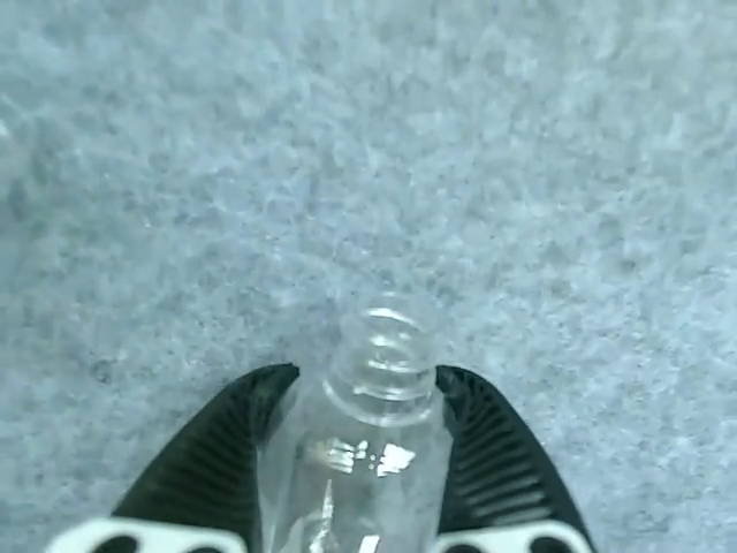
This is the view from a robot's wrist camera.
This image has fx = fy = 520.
<question>Quick one: how much further out is the surface at (46, 195) than the surface at (221, 508)?</question>
<answer>Around 28 millimetres.</answer>
<question>What is the direct line distance between the surface at (96, 455) and the surface at (2, 303)?</question>
<answer>Around 44 millimetres.</answer>
<question>What's the camera's distance to the surface at (96, 455)?</question>
<answer>Around 132 millimetres.</answer>
<question>dist the surface at (228, 239) to the surface at (46, 195)?</question>
<answer>Around 38 millimetres.</answer>
<question>Tell me how far it is between the surface at (221, 508) and the surface at (511, 32).</question>
<answer>Around 101 millimetres.</answer>
<question>How far away from the viewer does the surface at (585, 107) sit?</question>
<answer>Around 109 millimetres.</answer>
<question>Looking at this photo, what's the depth of the surface at (2, 303)?</question>
<answer>Around 118 millimetres.</answer>
